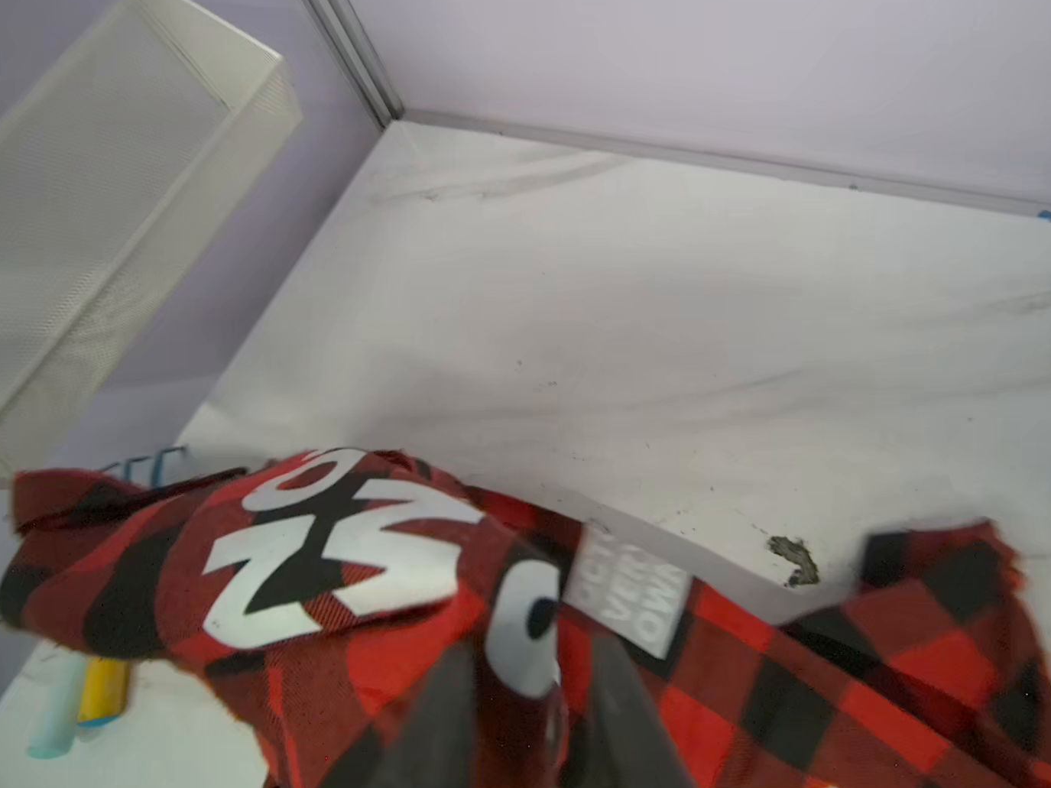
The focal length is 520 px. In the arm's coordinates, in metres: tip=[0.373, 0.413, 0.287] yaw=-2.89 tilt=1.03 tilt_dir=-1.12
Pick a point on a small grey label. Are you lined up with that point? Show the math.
Small grey label: pixel (633, 596)
Going straight down, the gripper lands at: (518, 668)
Offset right in the picture ≈ -0.001 m
Offset up in the picture ≈ 0.041 m
Picture right, in the arm's axes = (cos(yaw), sin(yaw)) = (cos(-2.89), sin(-2.89)) = (-0.969, -0.249)
Picture up, in the arm's axes = (-sin(yaw), cos(yaw)) = (0.249, -0.969)
Move = offset right × picture right + offset up × picture up = -0.001 × (-0.969, -0.249) + 0.041 × (0.249, -0.969) = (0.011, -0.039) m
Goal = tip + move = (0.373, 0.413) + (0.011, -0.039) = (0.384, 0.374) m
Length of the move = √(0.011² + (-0.039)²) = 0.041 m
Lined up (within 0.02 m)? 0.041 ≥ 0.02, so no
